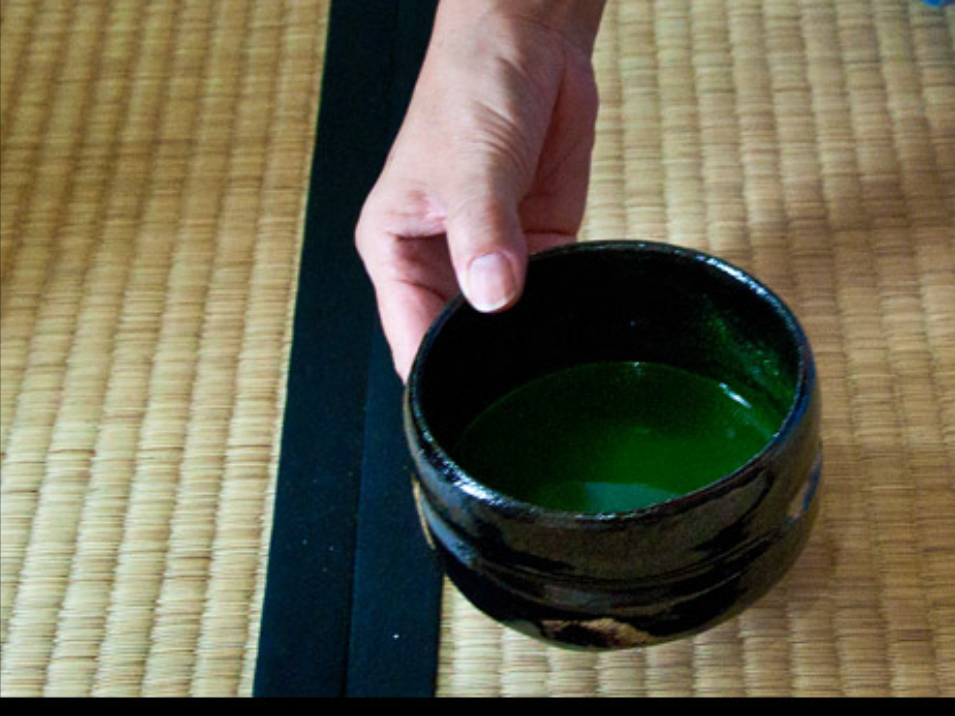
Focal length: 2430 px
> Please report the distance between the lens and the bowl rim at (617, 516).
roughly 69.7 cm
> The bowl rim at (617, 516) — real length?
roughly 12.0 cm
